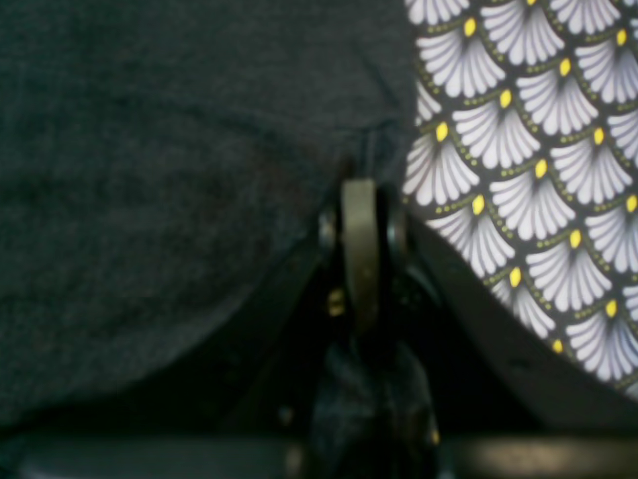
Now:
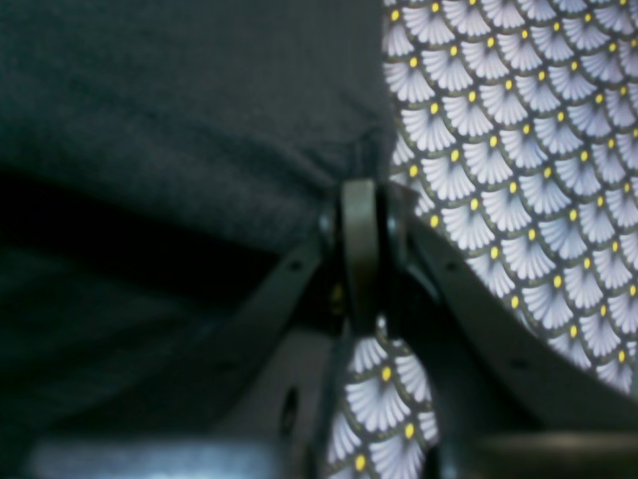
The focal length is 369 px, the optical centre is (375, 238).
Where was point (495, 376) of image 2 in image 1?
on the gripper
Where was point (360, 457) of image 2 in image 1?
out of view
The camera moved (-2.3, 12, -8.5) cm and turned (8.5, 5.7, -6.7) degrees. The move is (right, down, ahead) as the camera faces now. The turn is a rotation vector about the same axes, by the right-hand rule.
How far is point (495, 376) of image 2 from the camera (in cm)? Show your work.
Same point in image 1: it moves with the camera, so can't triangulate
Estimated depth ≈ 5.5 cm
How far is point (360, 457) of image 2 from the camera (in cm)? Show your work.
Same point in image 1: out of view, so can't triangulate
Estimated depth ≈ 17.0 cm
